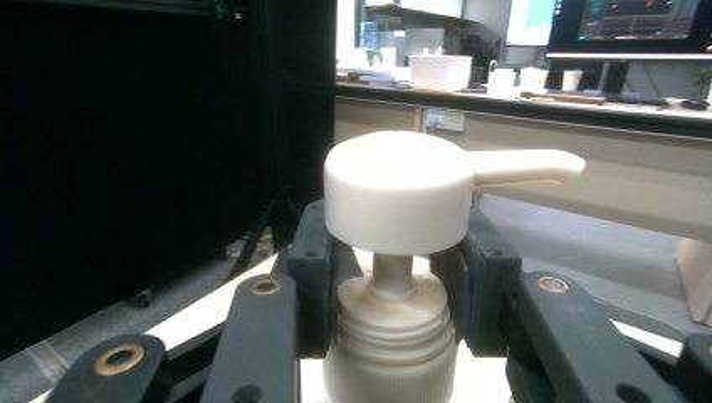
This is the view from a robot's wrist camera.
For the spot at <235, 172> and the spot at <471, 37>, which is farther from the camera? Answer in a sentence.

The spot at <471, 37> is further away.

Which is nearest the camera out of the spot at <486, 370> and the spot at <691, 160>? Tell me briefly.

Looks like the spot at <486, 370>.

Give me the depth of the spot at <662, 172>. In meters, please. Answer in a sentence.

The spot at <662, 172> sits about 1.23 metres away.

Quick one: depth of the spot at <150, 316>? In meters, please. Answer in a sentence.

I'd say 1.28 metres.

